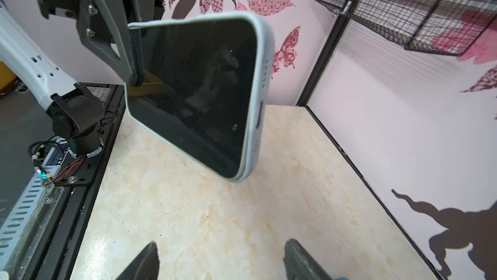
In its own camera frame, must the tool tip rise or drop to point straight at the phone at (205, 58)? Tell me briefly.
Answer: Up, in the camera frame.
In the direction the gripper is pointing, how far off is the phone at (205, 58), in m? Tell me briefly.
Answer: Still 0.042 m.
How far do the fingertips need to slide left or right to match up with the phone at (205, 58), in m? Tell me briefly.
Answer: Estimate: 0.009 m to the left.
